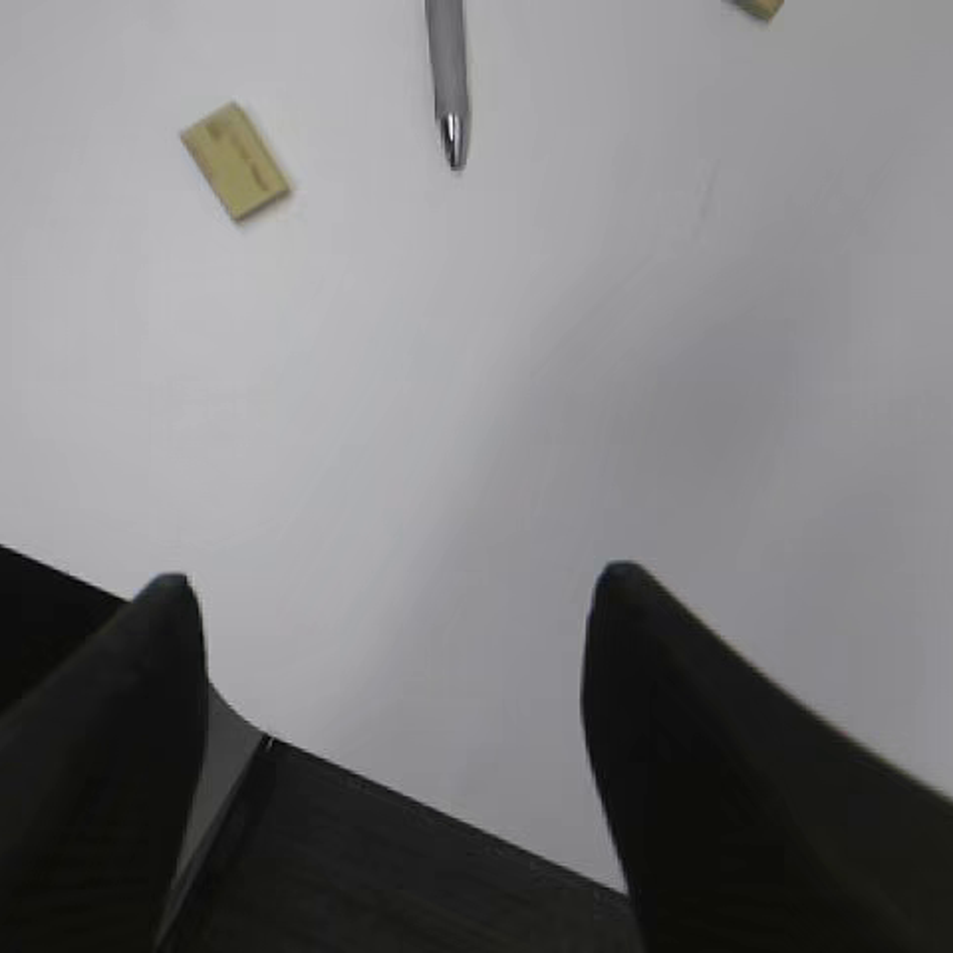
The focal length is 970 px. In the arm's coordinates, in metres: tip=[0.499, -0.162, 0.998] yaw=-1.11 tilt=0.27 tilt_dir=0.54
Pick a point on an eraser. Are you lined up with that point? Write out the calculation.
Eraser: pixel (225, 143)
Spot straight below the gripper: (398, 414)
Gap right in the picture ~ -0.055 m
Gap up in the picture ~ 0.087 m
Picture right, in the arm's axes = (cos(yaw), sin(yaw)) = (cos(-1.11), sin(-1.11)) = (0.445, -0.896)
Picture up, in the arm's axes = (-sin(yaw), cos(yaw)) = (0.896, 0.445)
Move = gap right * picture right + gap up * picture up = -0.055 * (0.445, -0.896) + 0.087 * (0.896, 0.445) = (0.053, 0.088) m
New position = tip + move = (0.499, -0.162) + (0.053, 0.088) = (0.552, -0.074) m
Distance to move = sqrt(0.053**2 + 0.088**2) = 0.103 m
Lined up (within 0.02 m)? 0.103 >= 0.02, so no
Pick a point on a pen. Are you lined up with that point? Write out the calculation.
Pen: pixel (449, 28)
Spot straight below the gripper: (398, 414)
Gap right in the picture ~ 0.016 m
Gap up in the picture ~ 0.123 m
Picture right, in the arm's axes = (cos(yaw), sin(yaw)) = (cos(-1.11), sin(-1.11)) = (0.445, -0.896)
Picture up, in the arm's axes = (-sin(yaw), cos(yaw)) = (0.896, 0.445)
Move = gap right * picture right + gap up * picture up = 0.016 * (0.445, -0.896) + 0.123 * (0.896, 0.445) = (0.117, 0.040) m
New position = tip + move = (0.499, -0.162) + (0.117, 0.040) = (0.616, -0.122) m
Distance to move = sqrt(0.117**2 + 0.040**2) = 0.124 m
Lined up (within 0.02 m)? 0.124 >= 0.02, so no
